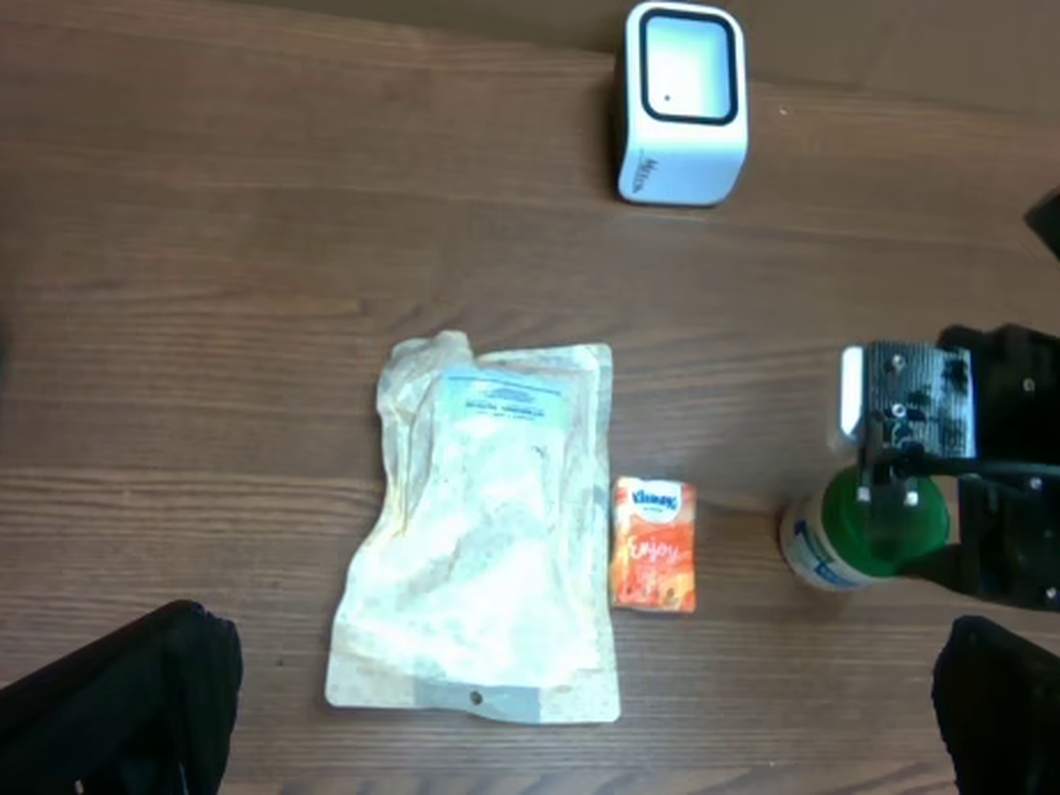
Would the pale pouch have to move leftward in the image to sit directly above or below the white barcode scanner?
no
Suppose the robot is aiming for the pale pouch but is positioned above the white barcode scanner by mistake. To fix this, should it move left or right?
left
